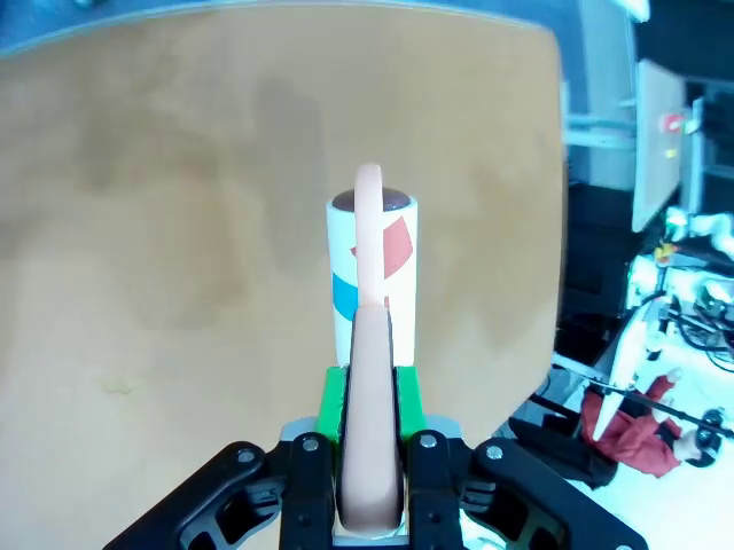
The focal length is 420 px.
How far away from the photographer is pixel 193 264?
0.809 feet

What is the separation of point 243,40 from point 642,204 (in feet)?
4.973

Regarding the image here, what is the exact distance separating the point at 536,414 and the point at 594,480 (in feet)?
2.230

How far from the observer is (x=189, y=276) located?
0.812 ft

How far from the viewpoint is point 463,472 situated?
102 mm

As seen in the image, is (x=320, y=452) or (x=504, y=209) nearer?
(x=320, y=452)

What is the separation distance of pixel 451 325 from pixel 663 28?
15.691ft

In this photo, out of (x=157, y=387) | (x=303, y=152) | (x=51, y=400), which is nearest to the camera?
(x=51, y=400)

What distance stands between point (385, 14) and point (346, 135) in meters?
0.110

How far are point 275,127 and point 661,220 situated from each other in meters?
2.044

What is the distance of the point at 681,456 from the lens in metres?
1.765

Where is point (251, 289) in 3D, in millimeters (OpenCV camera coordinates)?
(-79, 6, 280)

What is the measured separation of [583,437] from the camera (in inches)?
83.95

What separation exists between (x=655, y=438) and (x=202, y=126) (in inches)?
100.99

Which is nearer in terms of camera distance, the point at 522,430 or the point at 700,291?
the point at 700,291

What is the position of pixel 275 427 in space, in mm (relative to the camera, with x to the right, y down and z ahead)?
(-75, 122, 326)

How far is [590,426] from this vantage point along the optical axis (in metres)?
2.025

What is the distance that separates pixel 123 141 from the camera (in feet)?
0.646

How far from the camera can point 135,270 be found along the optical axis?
223mm

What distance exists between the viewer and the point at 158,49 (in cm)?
19.2

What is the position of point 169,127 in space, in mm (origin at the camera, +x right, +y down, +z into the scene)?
(-115, -90, 212)

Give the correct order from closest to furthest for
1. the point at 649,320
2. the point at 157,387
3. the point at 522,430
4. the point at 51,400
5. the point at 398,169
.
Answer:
the point at 51,400, the point at 157,387, the point at 398,169, the point at 649,320, the point at 522,430
